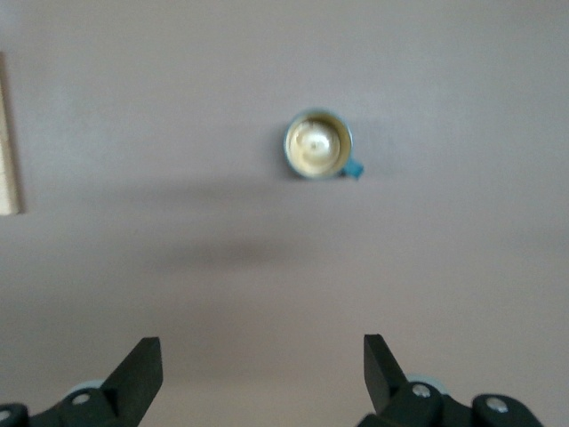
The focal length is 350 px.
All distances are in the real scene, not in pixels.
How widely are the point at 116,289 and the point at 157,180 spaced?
193 millimetres

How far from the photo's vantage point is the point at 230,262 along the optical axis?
535mm

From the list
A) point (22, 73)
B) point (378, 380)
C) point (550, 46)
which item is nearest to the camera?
point (378, 380)

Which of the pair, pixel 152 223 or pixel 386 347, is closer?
pixel 386 347

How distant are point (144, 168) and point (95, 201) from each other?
96 millimetres

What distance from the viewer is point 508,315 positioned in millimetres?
525

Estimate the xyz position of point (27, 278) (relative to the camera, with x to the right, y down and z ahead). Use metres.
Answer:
(-0.424, 0.104, 0.556)

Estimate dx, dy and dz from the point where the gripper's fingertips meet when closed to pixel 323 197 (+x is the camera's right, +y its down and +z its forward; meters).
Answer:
(0.065, -0.086, 0.347)

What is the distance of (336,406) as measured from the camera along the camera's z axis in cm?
56.5

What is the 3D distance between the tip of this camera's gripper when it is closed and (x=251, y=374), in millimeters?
451

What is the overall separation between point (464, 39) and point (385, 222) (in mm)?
273

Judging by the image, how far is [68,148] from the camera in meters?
0.518

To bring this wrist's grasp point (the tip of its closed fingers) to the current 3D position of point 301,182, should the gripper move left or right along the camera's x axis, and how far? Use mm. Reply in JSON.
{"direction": "right", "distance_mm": 33}

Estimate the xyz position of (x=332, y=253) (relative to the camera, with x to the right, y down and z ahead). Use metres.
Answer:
(0.070, 0.059, 0.524)

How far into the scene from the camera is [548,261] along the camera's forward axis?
20.02 inches

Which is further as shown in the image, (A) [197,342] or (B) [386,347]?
(A) [197,342]

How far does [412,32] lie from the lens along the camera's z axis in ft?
1.533

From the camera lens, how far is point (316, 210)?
0.515 metres

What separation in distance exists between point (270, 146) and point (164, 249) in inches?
9.08

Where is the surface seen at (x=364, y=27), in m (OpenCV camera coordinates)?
(0.107, -0.258, 0.469)

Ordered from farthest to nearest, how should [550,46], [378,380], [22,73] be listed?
[22,73]
[550,46]
[378,380]

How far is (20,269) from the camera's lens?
554 mm

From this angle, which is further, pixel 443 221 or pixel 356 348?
pixel 356 348

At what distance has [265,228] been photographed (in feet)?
1.716

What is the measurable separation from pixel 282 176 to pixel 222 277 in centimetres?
18.4

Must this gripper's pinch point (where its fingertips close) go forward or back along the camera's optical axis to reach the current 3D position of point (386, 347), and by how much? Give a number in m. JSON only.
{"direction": "back", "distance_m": 0.029}

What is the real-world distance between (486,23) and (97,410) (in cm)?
58.0
